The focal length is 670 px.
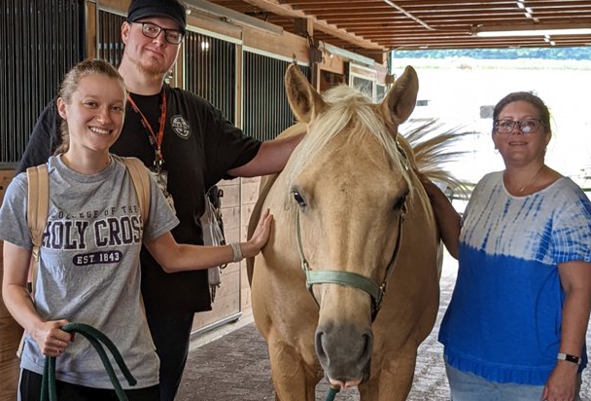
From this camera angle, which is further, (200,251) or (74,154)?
(200,251)

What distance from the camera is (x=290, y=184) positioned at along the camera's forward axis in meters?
1.55

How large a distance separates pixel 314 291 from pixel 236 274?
346cm

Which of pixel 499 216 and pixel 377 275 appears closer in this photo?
pixel 377 275

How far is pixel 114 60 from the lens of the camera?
3497mm

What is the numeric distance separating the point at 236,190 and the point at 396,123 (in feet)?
10.7

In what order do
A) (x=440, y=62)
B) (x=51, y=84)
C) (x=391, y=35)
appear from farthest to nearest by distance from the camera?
(x=440, y=62), (x=391, y=35), (x=51, y=84)

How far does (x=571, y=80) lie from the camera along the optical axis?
23084 millimetres

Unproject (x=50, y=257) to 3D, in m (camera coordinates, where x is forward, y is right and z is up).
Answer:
(1.37, -0.50, -0.12)

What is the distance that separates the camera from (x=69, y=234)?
54.2 inches

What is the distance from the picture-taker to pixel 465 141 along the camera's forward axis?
3.41 meters

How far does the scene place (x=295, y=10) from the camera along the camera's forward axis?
5.82 m

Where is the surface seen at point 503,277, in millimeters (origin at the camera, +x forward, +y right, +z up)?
(1684, 519, -193)

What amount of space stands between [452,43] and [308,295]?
729cm

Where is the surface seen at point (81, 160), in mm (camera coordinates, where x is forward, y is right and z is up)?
(1447, -461, 87)

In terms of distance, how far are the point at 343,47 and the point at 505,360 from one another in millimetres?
7128

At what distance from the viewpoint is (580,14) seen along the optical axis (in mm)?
6253

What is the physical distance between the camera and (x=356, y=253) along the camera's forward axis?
1.31 m

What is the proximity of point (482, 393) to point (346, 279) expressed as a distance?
682 mm

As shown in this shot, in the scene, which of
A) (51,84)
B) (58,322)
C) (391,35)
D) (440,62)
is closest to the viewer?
(58,322)

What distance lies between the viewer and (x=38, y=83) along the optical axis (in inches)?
117

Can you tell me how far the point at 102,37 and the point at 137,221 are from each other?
7.17 feet

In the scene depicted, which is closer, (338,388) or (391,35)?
(338,388)
